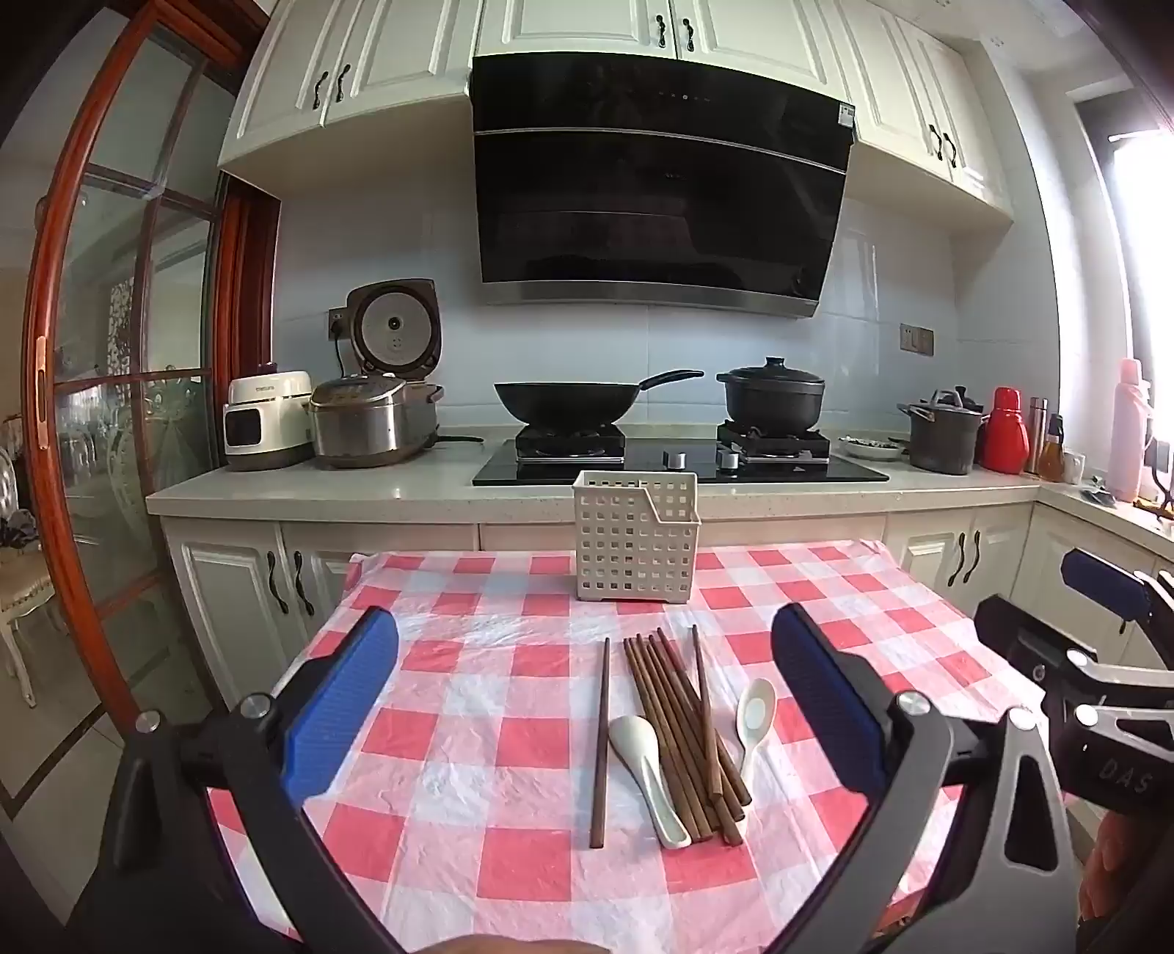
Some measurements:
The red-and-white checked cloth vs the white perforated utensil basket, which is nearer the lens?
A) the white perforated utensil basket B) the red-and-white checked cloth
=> B) the red-and-white checked cloth
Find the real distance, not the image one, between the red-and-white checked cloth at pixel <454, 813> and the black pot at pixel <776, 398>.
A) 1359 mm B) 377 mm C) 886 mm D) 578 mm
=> C) 886 mm
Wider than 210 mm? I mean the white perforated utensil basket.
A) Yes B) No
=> B) No
